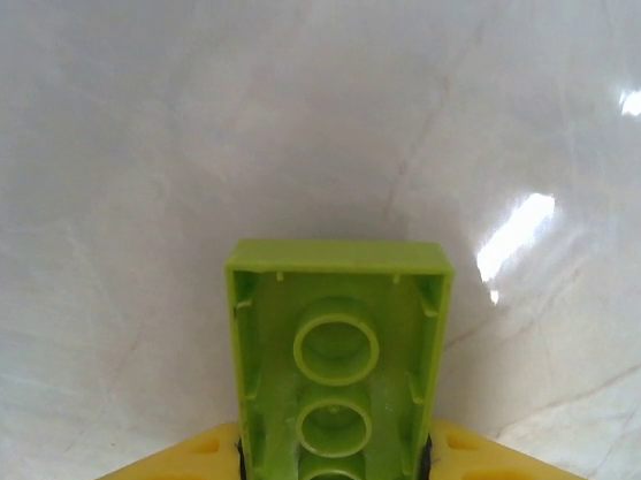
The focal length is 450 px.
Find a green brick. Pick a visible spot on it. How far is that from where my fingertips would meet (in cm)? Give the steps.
Where the fingertips would meet: at (332, 448), depth ≈ 9.3 cm
Green brick: at (300, 305), depth ≈ 7.2 cm
Forward = object depth - fingertip depth = 7.2 - 9.3 = -2.1 cm
Right of the fingertips ≈ -0.5 cm
Down from the fingertips ≈ -3.1 cm
Distance = √(forward² + right² + down²) = √((-2.1)² + (-0.5)² + (-3.1)²) = 3.8 cm
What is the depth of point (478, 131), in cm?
7.1
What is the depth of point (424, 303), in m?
0.07
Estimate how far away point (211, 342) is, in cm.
8.7
